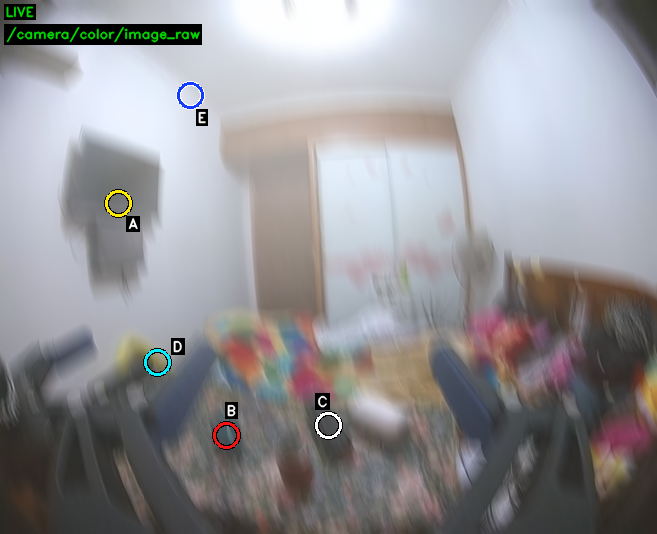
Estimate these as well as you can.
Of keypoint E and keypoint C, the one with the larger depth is keypoint E.
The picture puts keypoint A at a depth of 1066 millimetres.
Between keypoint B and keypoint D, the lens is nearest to keypoint B.
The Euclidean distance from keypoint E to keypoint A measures 1348 millimetres.
